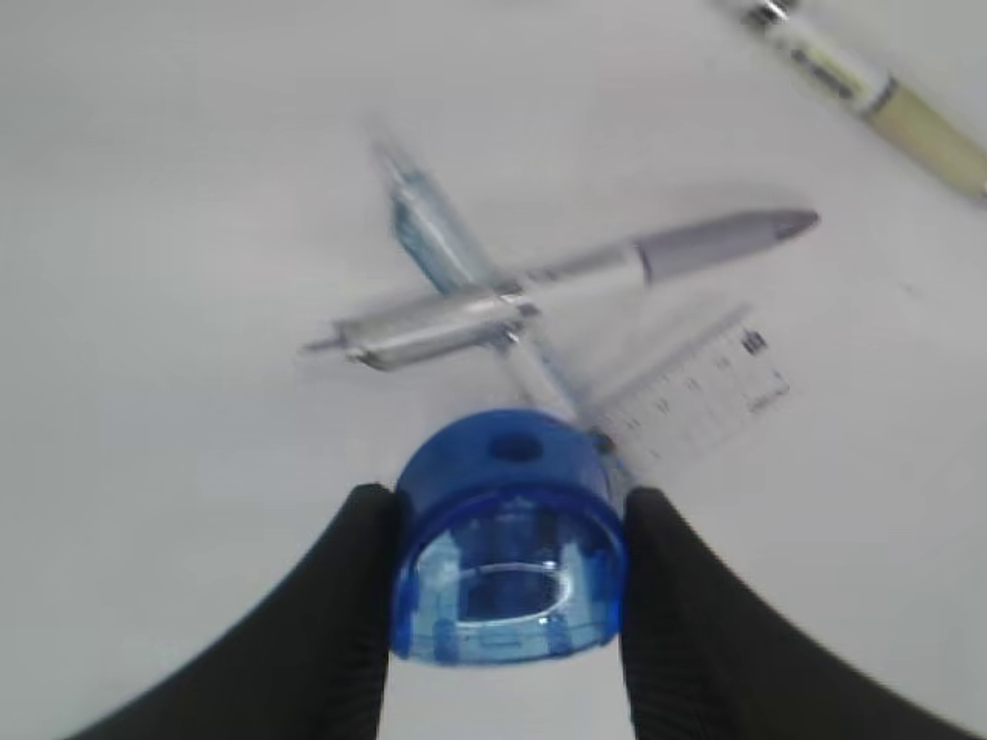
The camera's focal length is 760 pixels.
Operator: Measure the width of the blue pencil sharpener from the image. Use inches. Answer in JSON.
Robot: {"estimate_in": 1.2}
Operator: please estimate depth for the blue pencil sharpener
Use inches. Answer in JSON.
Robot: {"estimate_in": 4.1}
